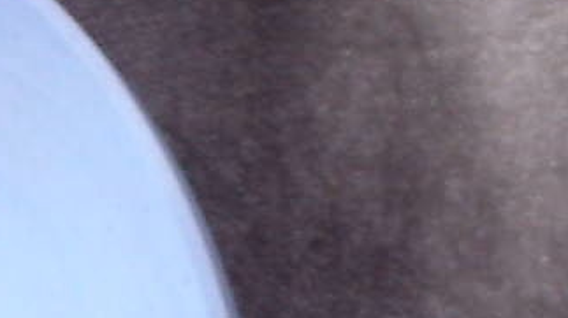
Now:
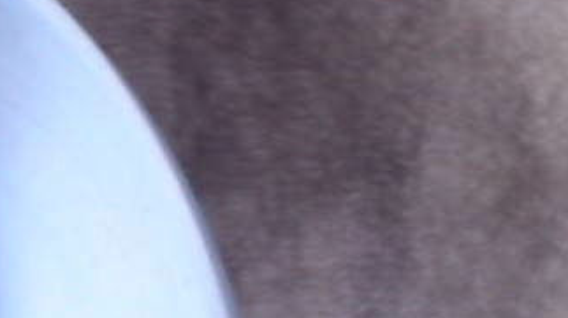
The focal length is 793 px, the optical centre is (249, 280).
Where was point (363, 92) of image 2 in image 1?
[274, 307]
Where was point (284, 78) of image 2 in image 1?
hidden
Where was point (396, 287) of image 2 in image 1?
out of view
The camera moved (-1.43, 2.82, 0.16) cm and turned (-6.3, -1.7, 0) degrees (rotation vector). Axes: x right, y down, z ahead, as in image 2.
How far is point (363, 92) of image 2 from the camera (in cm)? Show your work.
Same point in image 1: (274, 307)
Lens distortion: small
Without the rotation = (274, 307) rotated by (6.3, 1.7, 0) degrees = (298, 220)
Shift in y = 220 - 92 = 128 px
Pixels from centre = 220 - 280 = -60 px
Depth = (focal length * move down - pixels from centre * move ahead) / shift = (793 * 2.82 - (-60) * 0.16) / 128 = (2236.26 - (-9.6)) / 128 = 2245.86 / 128 = 17.5 cm
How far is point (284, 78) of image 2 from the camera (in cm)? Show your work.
Same point in image 1: hidden, so can't triangulate
Depth ~ 18.6 cm
